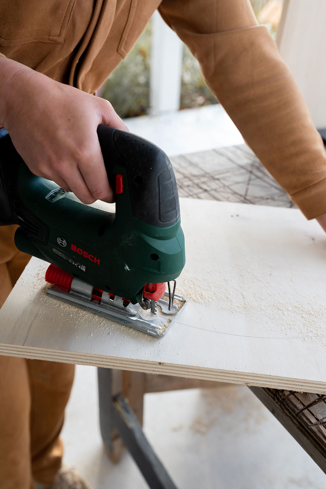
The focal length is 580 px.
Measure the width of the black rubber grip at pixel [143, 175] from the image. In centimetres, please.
Roughly 6.0 centimetres.

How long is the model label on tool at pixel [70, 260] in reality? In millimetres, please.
It measures roughly 44 millimetres.

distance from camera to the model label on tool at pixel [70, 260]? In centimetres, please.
Looks like 64.9 centimetres.

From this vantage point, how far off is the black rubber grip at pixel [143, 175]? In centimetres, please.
It's roughly 56.8 centimetres from the lens.

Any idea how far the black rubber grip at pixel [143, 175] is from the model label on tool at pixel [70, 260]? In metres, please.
~0.145 metres

